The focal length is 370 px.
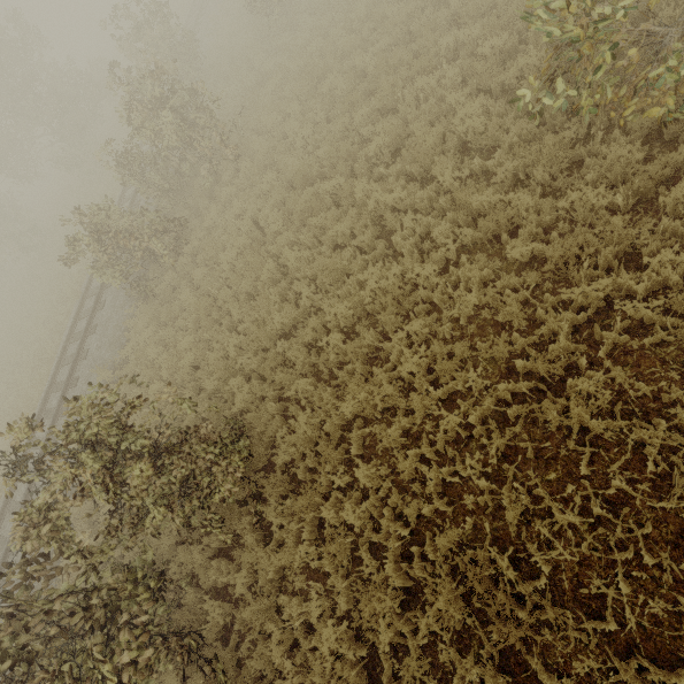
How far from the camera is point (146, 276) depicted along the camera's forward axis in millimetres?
13741

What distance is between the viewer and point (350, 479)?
6.32 metres

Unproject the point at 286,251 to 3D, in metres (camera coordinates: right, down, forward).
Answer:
(-1.40, -2.28, 9.24)

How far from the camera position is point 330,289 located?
823 cm

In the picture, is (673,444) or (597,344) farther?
(597,344)

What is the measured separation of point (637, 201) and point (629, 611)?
5.36 m

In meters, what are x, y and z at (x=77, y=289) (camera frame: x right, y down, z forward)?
(-12.69, -2.52, 17.35)

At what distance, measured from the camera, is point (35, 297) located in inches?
834

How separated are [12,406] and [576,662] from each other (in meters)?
22.5

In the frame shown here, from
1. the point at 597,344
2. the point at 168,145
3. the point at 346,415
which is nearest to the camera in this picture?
the point at 597,344

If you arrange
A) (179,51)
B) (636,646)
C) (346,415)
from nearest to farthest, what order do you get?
(636,646), (346,415), (179,51)

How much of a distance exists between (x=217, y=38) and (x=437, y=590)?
25384 mm

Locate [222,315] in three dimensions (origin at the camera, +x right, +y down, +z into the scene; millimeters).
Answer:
(-3381, -736, 10296)

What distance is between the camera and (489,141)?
7.28 meters

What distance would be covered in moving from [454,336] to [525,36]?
6.88 metres

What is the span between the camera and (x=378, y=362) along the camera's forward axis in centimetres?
705

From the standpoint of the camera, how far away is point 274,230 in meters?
10.1

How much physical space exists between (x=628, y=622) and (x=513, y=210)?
5.54 meters

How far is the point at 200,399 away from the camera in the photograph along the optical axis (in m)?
9.39

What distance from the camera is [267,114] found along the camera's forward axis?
42.1 feet

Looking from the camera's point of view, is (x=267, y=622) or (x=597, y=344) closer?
(x=597, y=344)

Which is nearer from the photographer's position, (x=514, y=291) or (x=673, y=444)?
(x=673, y=444)

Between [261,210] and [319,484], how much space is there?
8.25 m
